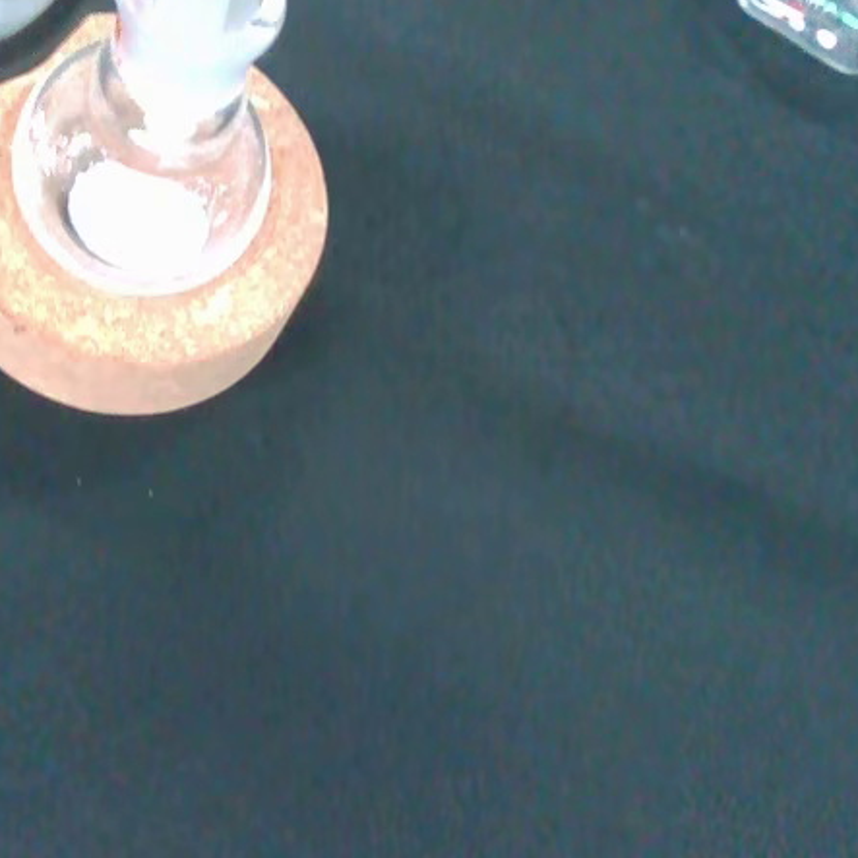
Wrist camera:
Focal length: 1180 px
(1) Which side of centre would the white substance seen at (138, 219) appear on in a copy of this photo wrongly mirrored left-to-right twice, left or right?
Solution: left
(2) Going by the picture, should the white substance be shifted left or right to make it less off-centre?
Solution: right
(3) Going from the bottom of the image toward the top, which do you get to later: the white substance or the cork?
Solution: the white substance
(4) Would shoving the cork leftward bring it closer to the middle of the picture?
Solution: no
